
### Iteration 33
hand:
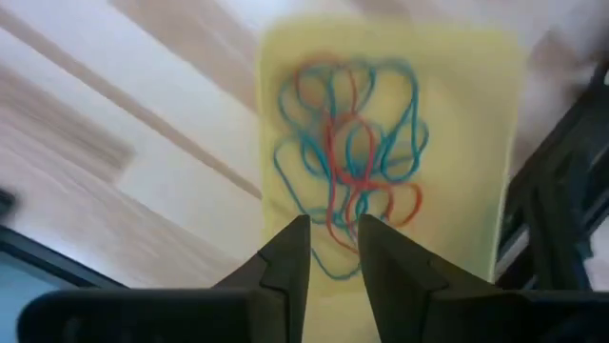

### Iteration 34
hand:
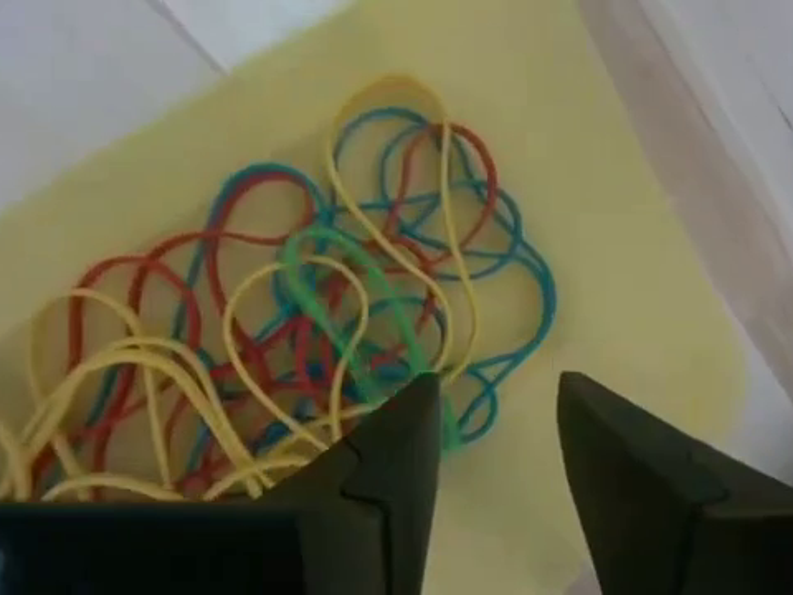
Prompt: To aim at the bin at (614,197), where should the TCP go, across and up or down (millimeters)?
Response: 48 mm right, 22 mm up.

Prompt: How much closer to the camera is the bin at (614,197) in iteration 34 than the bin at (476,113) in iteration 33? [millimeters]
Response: 29 mm.

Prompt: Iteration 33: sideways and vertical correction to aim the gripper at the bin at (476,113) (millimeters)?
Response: 113 mm right, 18 mm up.

